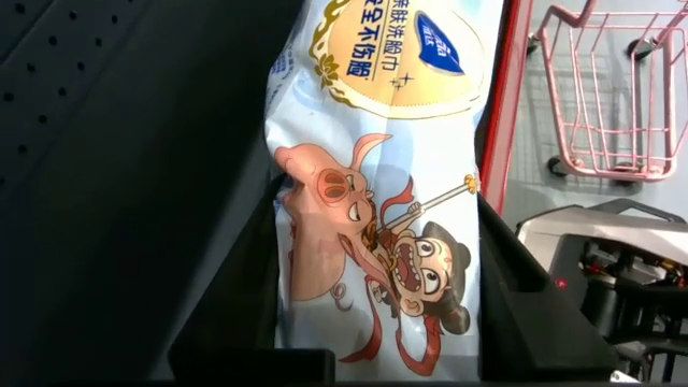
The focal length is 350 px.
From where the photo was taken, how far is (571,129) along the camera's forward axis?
1.140m

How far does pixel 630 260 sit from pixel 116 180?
3.208 feet

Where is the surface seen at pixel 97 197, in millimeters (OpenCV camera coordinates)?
(-167, -2, 238)

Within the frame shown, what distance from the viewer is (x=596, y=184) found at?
1080mm

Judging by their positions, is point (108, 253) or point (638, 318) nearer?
point (108, 253)

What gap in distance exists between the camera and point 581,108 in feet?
3.831

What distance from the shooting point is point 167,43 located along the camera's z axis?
283mm

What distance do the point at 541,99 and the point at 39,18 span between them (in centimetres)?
132.1

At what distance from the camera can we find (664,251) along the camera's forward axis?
76.3 cm

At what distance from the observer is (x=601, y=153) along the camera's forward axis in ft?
3.598

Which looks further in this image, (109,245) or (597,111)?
(597,111)

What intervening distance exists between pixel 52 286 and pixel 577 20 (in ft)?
4.153

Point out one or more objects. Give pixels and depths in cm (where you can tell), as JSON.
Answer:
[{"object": "tissue pack", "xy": [375, 184]}, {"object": "pink cart", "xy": [622, 97], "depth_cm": 118.5}]

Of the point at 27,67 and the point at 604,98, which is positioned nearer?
the point at 27,67

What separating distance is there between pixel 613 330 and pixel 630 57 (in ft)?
3.256

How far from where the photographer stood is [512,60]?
9.69 inches

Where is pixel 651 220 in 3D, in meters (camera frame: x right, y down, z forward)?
(0.682, 0.045, 0.786)

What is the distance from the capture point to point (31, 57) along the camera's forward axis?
23.3 centimetres
